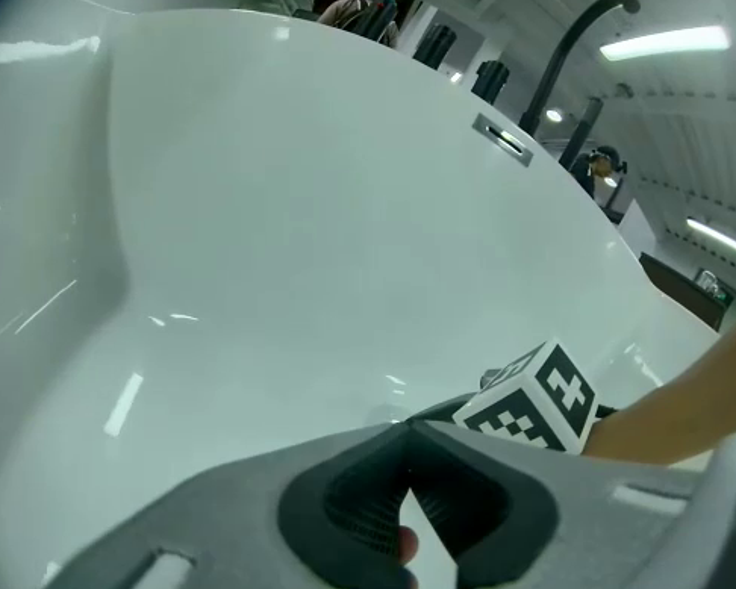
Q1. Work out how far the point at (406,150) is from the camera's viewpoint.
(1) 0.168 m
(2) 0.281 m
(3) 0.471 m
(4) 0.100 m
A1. 2

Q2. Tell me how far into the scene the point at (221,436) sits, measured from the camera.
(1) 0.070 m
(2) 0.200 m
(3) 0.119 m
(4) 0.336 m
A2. 4

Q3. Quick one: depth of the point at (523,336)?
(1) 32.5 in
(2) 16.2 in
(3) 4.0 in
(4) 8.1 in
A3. 2

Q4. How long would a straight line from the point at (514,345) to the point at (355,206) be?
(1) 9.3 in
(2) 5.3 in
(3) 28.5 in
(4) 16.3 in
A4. 4

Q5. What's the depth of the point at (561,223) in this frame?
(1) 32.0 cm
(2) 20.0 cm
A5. 1

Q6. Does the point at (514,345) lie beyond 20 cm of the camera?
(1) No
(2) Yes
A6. 2

